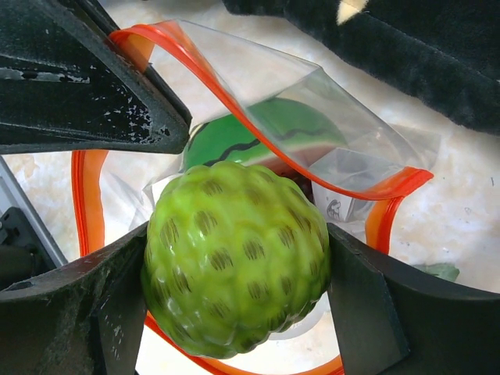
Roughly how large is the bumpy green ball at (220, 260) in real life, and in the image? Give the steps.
True span: about 7.0 cm
Edge pixels: (148, 307), (309, 202)
Apparent span = sqrt((309 - 148)^2 + (307 - 202)^2) = 192 px
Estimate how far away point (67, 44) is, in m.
0.080
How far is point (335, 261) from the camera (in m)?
0.128
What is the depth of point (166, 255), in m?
0.098
